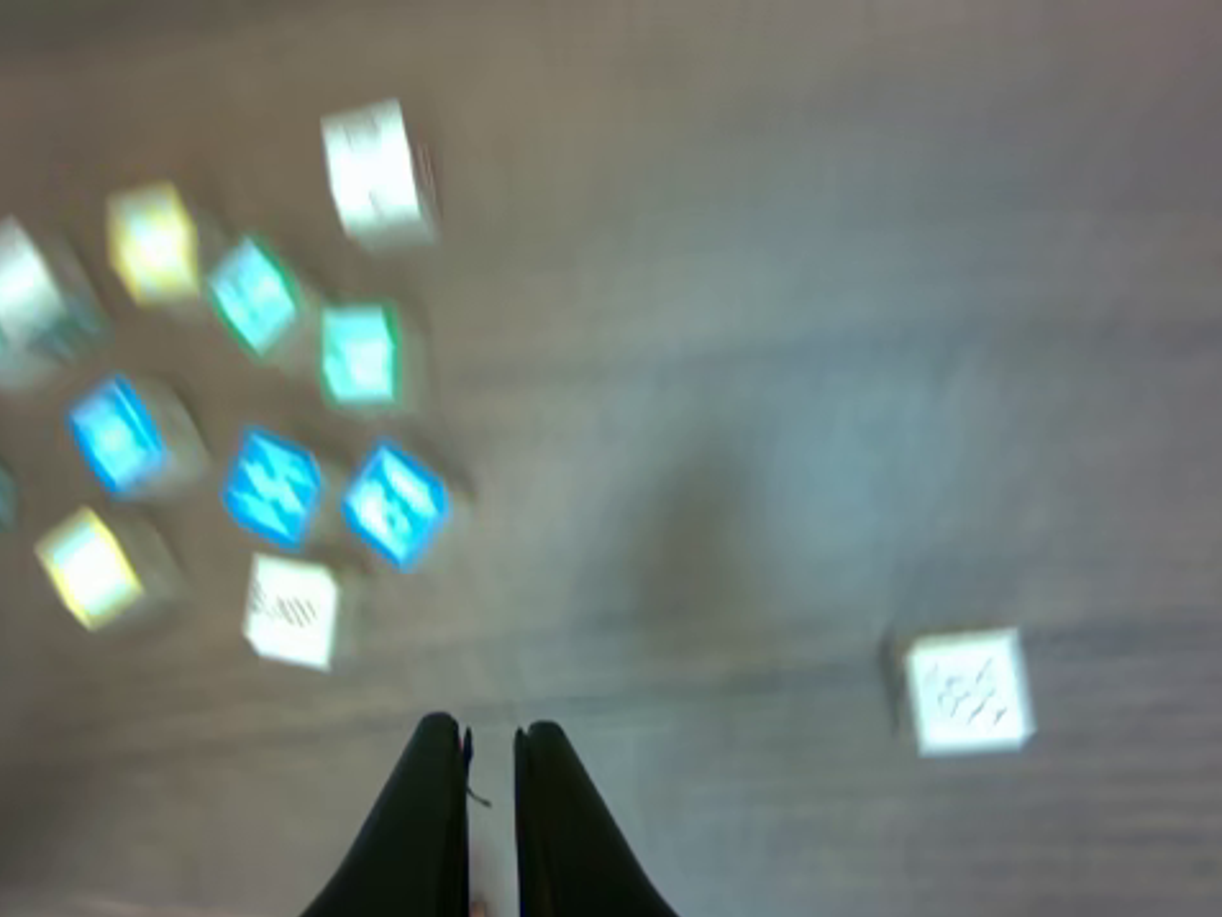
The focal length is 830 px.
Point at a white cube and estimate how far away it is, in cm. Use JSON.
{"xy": [375, 162], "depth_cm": 29.6}
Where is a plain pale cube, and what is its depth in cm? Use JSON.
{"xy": [967, 667], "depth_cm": 24.1}
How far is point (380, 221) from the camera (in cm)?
30.2
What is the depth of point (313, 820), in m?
0.32
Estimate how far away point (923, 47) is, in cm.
28.5
